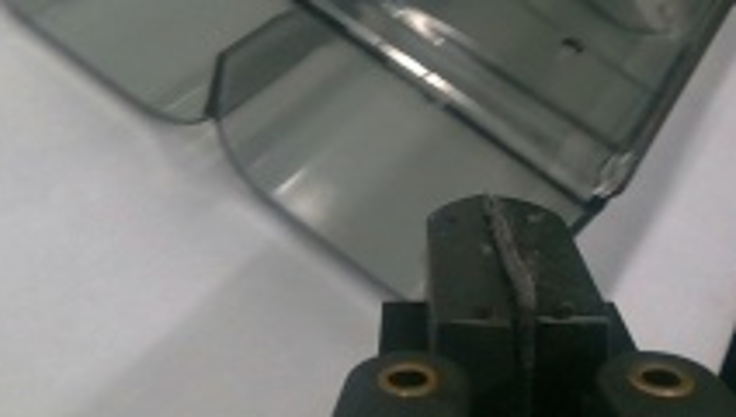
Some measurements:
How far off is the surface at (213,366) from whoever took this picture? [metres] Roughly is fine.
Around 0.12 metres.
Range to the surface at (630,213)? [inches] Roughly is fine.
Roughly 7 inches.
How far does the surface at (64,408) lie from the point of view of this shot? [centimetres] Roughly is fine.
Roughly 11 centimetres from the viewpoint.
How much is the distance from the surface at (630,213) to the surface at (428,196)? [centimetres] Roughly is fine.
roughly 5 centimetres
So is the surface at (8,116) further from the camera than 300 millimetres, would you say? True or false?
False
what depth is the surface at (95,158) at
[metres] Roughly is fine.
That's 0.14 metres.
